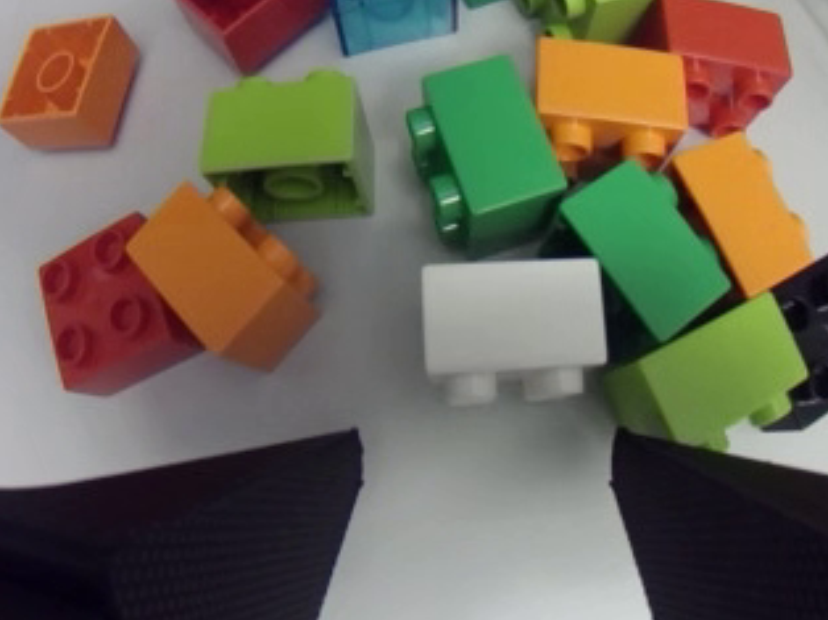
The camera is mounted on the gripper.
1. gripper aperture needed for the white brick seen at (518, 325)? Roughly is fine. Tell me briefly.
The white brick seen at (518, 325) measures 2 centimetres across.
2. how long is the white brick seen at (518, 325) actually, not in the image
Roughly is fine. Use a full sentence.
In real life, the white brick seen at (518, 325) is about 3 centimetres long.
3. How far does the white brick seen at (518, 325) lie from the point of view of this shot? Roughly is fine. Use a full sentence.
Seen from the camera, the white brick seen at (518, 325) lies at a depth of 10 centimetres.
